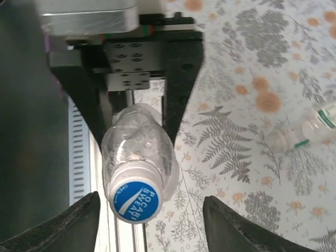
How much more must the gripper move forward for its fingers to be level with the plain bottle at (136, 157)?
3.6 cm more.
